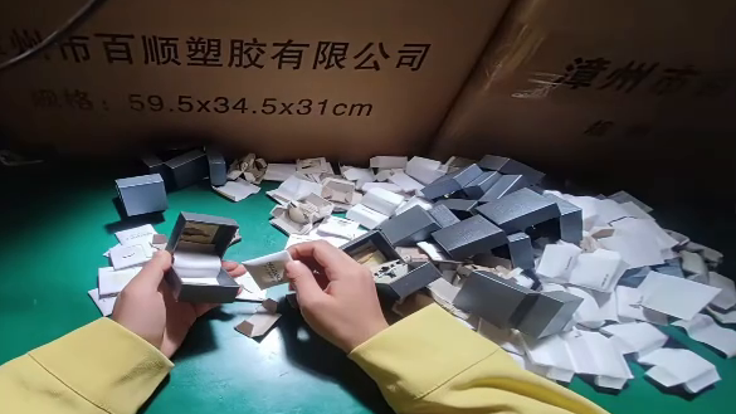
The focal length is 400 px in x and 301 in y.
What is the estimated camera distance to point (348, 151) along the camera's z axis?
569 mm

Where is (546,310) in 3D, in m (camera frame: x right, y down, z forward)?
(0.134, 0.110, 0.359)

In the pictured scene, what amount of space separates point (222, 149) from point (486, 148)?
1.082ft

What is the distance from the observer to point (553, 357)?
369 millimetres

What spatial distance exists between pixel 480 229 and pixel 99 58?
17.11 inches

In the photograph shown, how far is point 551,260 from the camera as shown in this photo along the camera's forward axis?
1.393 feet

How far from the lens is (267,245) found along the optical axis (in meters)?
0.413

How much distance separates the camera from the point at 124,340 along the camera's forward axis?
22.3 centimetres

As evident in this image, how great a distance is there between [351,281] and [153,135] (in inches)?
13.70

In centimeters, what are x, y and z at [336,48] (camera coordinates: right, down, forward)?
(-3.6, -21.0, 43.8)

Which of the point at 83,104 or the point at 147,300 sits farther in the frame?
the point at 83,104

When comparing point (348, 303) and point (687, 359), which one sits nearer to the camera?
point (348, 303)

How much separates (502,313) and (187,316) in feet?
0.844

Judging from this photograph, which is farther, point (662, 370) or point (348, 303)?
point (662, 370)

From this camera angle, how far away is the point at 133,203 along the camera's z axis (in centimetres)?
36.9

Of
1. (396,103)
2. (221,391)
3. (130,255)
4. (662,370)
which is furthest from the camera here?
(396,103)

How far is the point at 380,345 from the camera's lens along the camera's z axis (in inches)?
11.33

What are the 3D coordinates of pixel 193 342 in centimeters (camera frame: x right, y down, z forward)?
(-14.2, 15.1, 30.0)

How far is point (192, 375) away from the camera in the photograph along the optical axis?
27.6 cm

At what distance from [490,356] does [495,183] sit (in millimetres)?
248

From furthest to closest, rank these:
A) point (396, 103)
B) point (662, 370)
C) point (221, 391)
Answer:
point (396, 103) > point (662, 370) > point (221, 391)

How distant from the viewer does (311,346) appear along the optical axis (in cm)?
33.4

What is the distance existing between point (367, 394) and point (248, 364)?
0.097m
